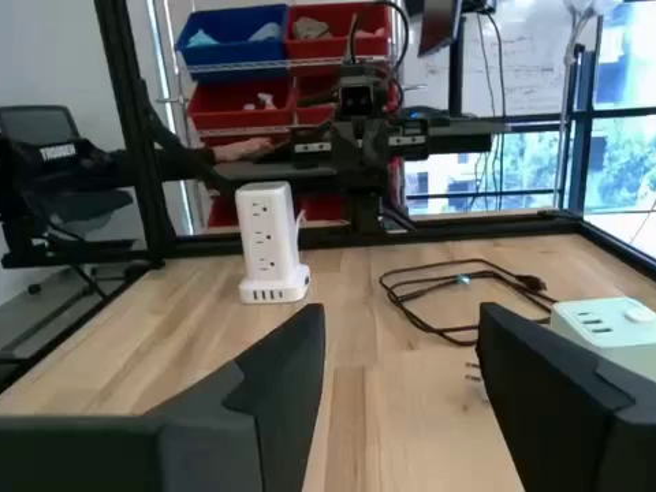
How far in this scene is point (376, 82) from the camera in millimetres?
578

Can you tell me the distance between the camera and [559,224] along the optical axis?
743mm

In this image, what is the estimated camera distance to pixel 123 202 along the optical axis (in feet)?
9.772

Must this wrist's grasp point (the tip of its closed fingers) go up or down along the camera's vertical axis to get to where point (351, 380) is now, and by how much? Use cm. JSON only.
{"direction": "down", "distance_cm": 10.3}

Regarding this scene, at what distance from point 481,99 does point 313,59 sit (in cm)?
146.9

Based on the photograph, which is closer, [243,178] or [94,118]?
[243,178]

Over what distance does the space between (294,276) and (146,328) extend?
0.184 metres

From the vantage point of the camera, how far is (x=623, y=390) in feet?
0.199

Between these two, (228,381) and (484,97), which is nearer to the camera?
(228,381)

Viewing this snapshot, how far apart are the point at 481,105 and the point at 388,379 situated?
3.247 m

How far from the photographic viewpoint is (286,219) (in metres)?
0.560

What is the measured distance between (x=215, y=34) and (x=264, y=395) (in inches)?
107.47

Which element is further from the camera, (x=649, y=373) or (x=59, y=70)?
(x=59, y=70)

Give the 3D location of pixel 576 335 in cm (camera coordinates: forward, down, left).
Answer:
(29.1, 6.2, -17.1)

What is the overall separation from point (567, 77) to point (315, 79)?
2.005 meters

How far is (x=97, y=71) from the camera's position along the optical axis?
2864mm

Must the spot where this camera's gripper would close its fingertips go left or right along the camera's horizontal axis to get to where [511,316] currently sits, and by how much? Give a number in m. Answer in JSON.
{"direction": "right", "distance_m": 0.021}

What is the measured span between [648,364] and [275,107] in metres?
2.476

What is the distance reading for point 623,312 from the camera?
0.301 m

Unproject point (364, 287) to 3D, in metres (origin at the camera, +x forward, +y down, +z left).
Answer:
(0.594, 0.056, -0.050)

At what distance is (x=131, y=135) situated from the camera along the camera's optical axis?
2.344 feet

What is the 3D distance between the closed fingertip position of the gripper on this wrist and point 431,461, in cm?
24.2

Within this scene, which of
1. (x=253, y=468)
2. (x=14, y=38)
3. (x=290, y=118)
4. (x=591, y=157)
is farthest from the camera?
(x=591, y=157)

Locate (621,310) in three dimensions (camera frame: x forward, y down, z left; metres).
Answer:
(0.304, 0.047, -0.213)

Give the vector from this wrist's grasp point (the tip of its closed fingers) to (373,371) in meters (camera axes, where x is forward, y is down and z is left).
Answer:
(0.304, 0.098, -0.024)

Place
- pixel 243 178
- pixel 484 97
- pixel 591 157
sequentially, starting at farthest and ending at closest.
pixel 591 157 > pixel 484 97 > pixel 243 178

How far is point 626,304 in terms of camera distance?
1.029 ft
